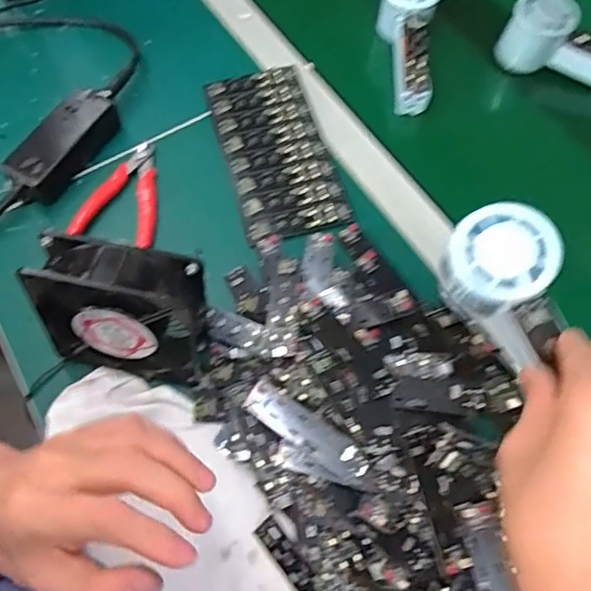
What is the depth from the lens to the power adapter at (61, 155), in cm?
54.5
